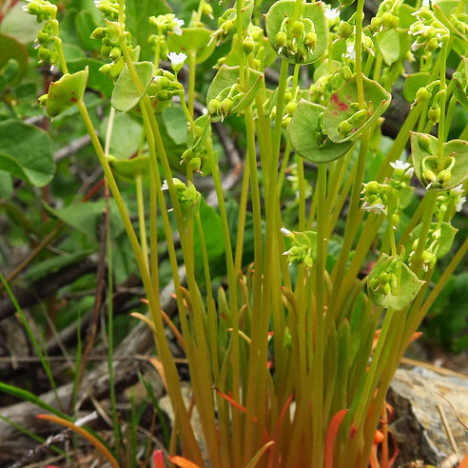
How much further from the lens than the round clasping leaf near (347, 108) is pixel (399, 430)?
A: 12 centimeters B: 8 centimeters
B
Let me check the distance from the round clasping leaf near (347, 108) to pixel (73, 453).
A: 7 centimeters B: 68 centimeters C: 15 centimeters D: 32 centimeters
C
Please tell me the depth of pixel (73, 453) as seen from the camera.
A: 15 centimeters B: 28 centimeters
B
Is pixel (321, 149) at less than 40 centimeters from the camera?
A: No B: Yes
B
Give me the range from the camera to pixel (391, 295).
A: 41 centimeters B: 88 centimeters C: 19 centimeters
C
